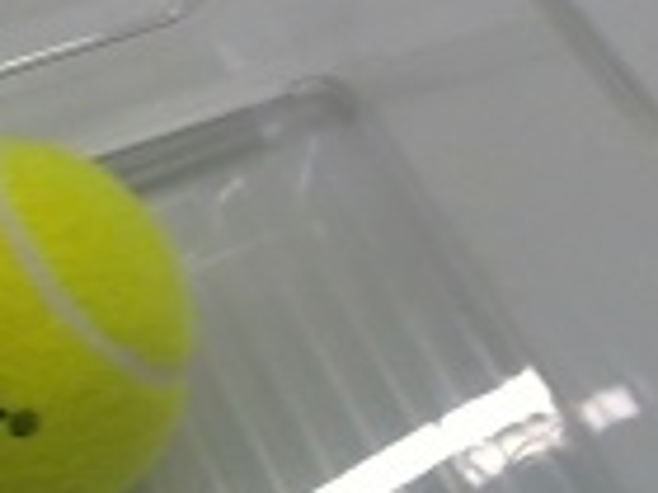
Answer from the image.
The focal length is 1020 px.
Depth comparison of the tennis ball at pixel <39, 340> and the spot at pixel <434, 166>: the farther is the spot at pixel <434, 166>.
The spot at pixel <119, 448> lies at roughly 153 millimeters from the camera.
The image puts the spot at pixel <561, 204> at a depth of 238 millimeters.
